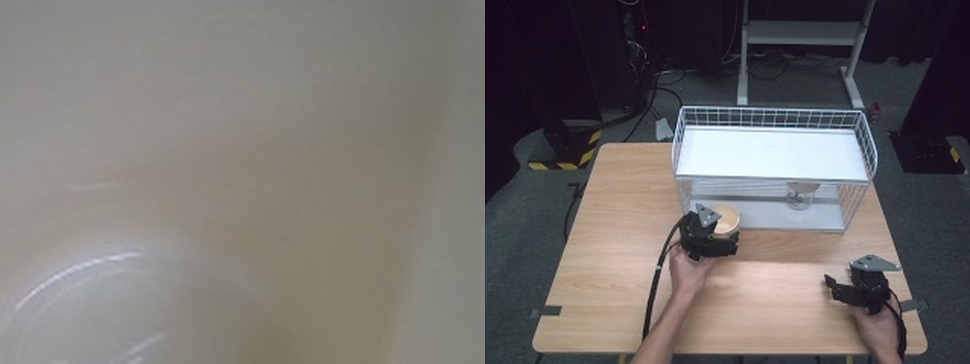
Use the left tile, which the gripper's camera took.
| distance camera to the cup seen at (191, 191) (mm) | 137 |
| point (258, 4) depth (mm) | 103 |
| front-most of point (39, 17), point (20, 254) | point (39, 17) |
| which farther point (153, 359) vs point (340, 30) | point (153, 359) |
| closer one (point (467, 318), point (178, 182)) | point (467, 318) |
